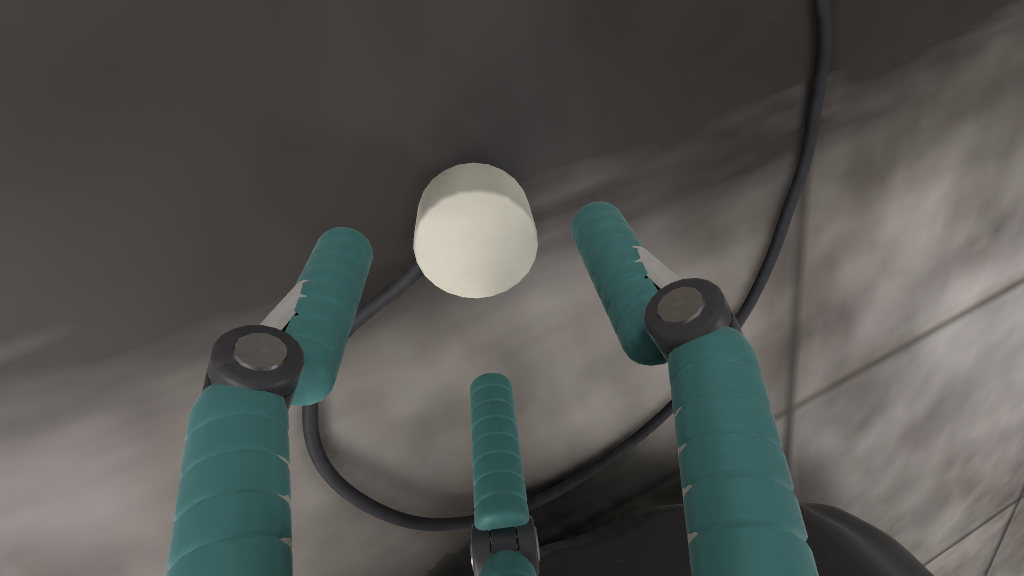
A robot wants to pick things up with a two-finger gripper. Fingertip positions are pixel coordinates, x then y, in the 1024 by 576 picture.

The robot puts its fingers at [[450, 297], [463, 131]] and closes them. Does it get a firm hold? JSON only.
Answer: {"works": true}

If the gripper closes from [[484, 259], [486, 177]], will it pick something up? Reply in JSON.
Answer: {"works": false, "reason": "too_narrow"}

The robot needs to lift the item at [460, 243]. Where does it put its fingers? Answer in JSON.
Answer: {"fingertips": [[394, 282], [527, 152]]}

